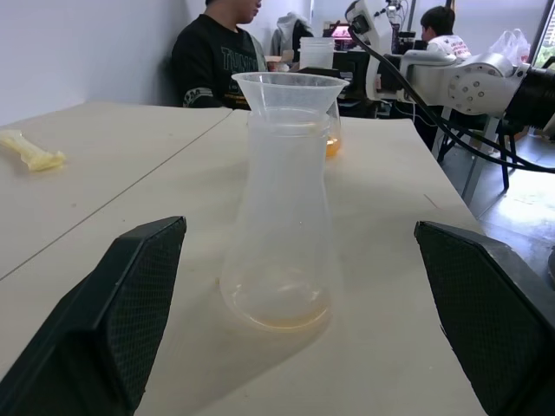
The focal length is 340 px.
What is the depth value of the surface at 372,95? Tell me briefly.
The depth of the surface at 372,95 is 39.5 cm.
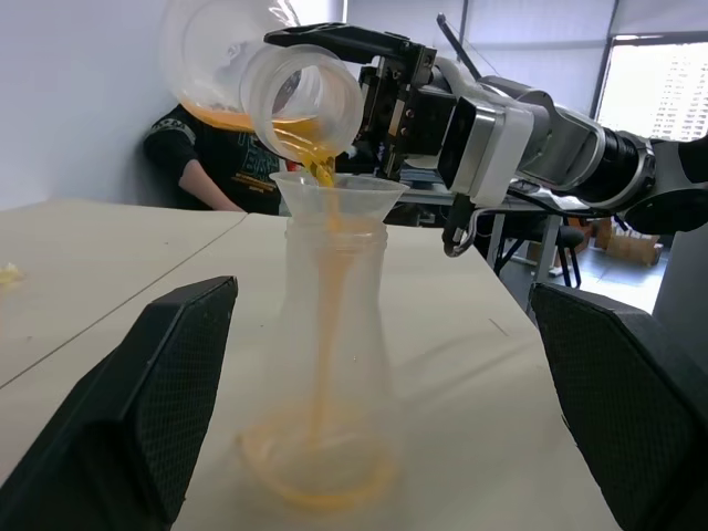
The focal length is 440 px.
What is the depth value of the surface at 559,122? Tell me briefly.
The depth of the surface at 559,122 is 29.7 cm.
